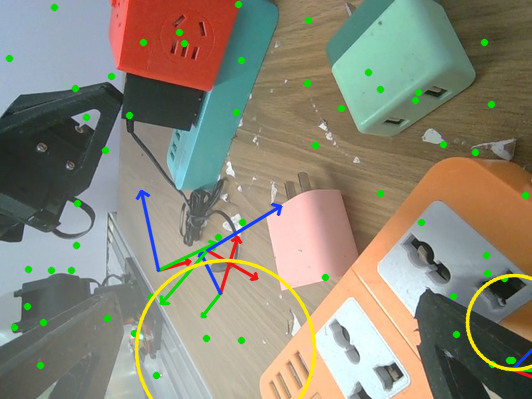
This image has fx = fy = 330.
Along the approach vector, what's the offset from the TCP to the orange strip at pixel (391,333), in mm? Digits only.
7
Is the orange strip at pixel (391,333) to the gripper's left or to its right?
right
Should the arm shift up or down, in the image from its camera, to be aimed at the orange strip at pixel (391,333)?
down
